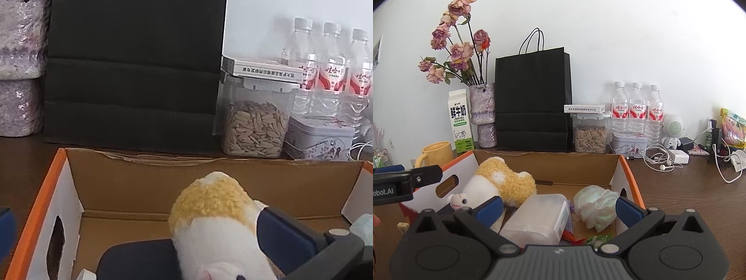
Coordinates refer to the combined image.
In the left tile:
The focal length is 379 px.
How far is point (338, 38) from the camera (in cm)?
61.4
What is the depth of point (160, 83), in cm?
54.7
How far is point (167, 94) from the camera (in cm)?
54.9
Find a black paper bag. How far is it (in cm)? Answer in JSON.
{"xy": [137, 43], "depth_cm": 53.6}
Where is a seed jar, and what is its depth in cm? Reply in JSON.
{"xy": [253, 124], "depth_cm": 55.4}
